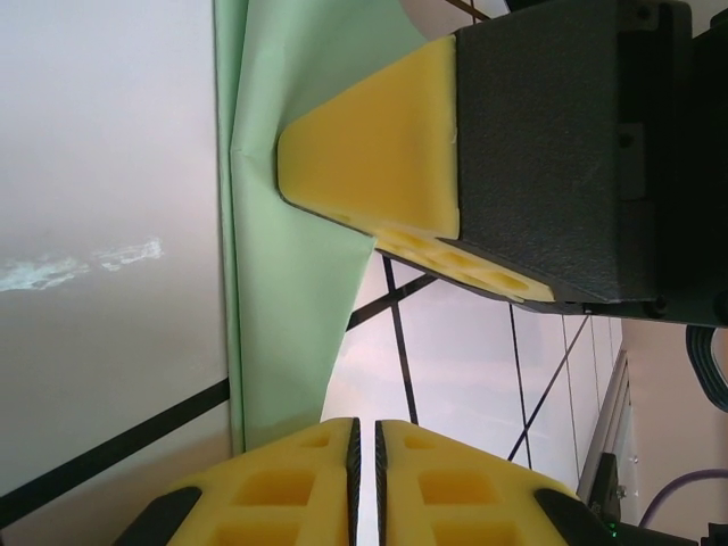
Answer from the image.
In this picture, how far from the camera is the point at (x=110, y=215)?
6.9 cm, roughly.
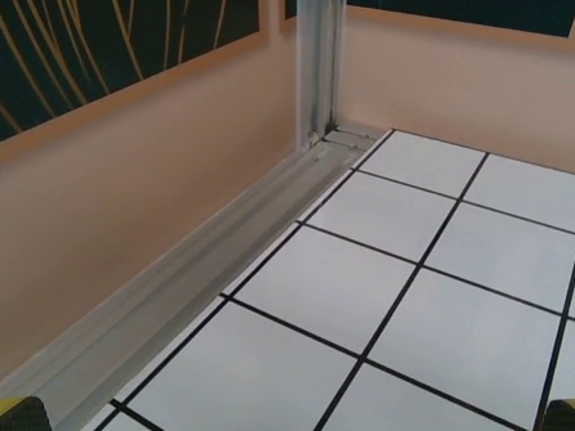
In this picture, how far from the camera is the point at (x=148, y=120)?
39.3 cm, roughly.
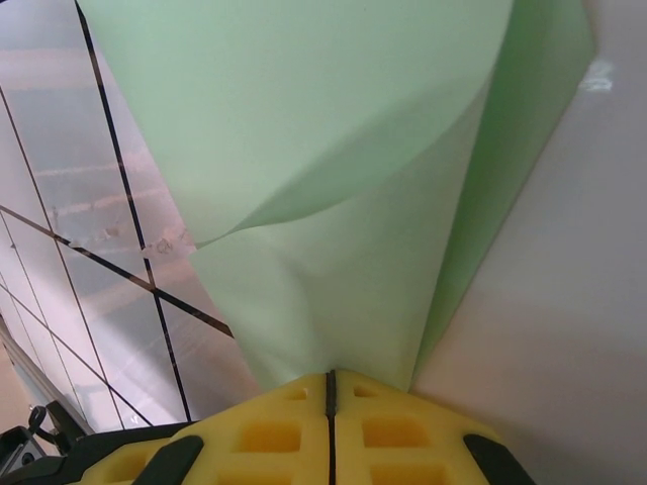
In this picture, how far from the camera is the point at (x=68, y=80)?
12.9 cm, roughly.
